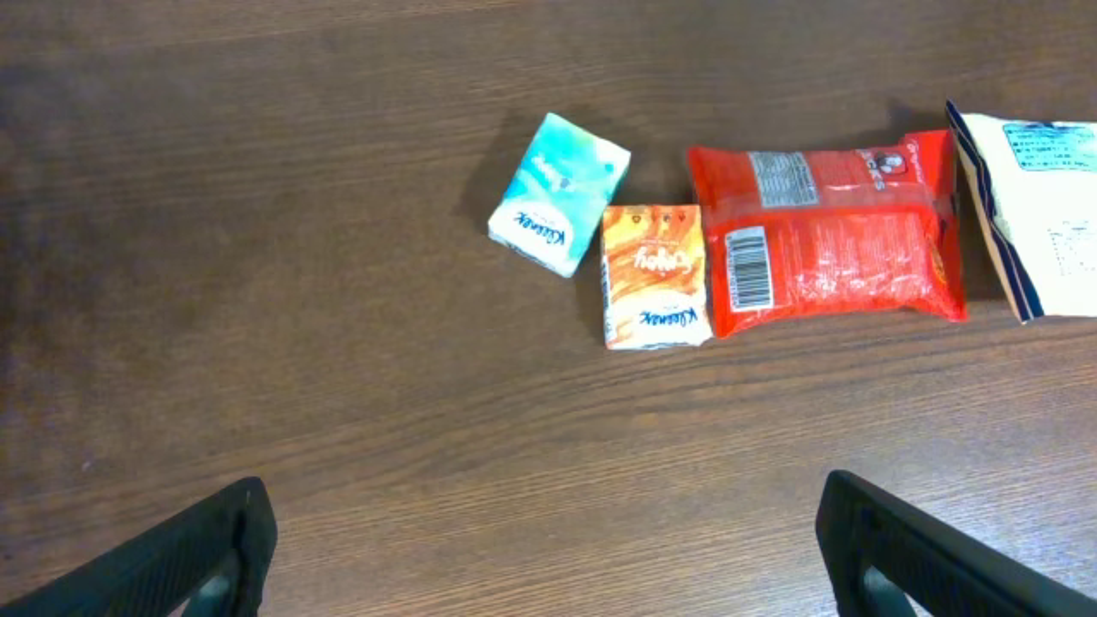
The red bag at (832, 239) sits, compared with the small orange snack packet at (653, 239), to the right in the photo.
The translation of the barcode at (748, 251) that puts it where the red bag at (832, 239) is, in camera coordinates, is 4.6 centimeters to the right, 0.7 centimeters up and 0.2 centimeters forward.
